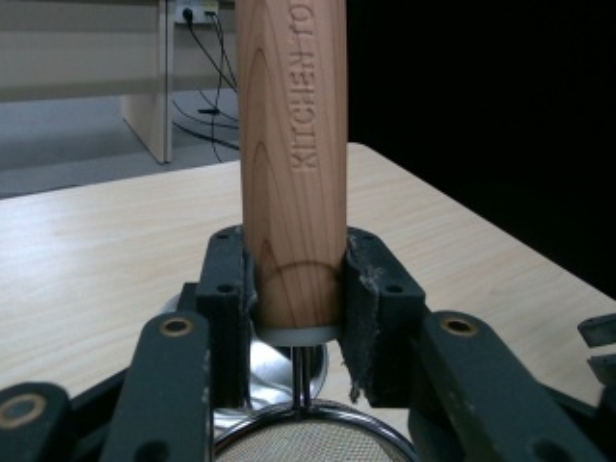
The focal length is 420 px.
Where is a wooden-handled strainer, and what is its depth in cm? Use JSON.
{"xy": [293, 174], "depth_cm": 9.2}
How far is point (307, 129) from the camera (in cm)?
9.2
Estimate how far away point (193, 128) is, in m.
2.209
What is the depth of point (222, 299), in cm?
7.8
